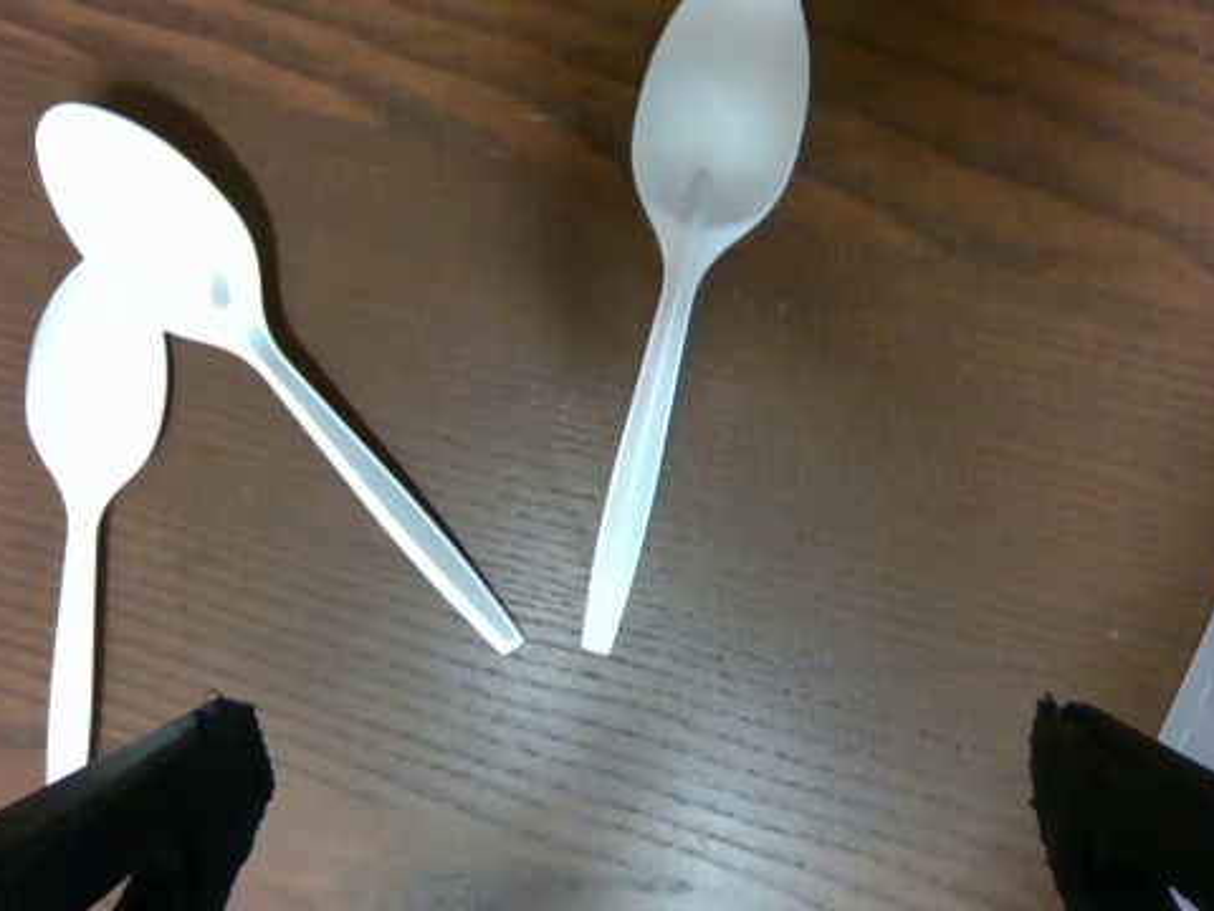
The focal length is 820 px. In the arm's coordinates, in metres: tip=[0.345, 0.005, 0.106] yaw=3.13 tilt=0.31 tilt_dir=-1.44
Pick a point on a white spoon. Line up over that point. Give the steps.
White spoon: at (94, 380)
Where the gripper would land: (657, 517)
Gap right in the picture ≈ -0.146 m
Gap up in the picture ≈ 0.034 m
Picture right, in the arm's axes = (cos(yaw), sin(yaw)) = (cos(3.13), sin(3.13)) = (-1.000, 0.012)
Picture up, in the arm's axes = (-sin(yaw), cos(yaw)) = (-0.012, -1.000)
Move = gap right × picture right + gap up × picture up = -0.146 × (-1.000, 0.012) + 0.034 × (-0.012, -1.000) = (0.146, -0.036) m
New position = tip + move = (0.345, 0.005) + (0.146, -0.036) = (0.491, -0.031) m
Distance to move = √(0.146² + (-0.036)²) = 0.150 m
Lined up before the move (within 0.02 m)? 0.150 ≥ 0.02, so no
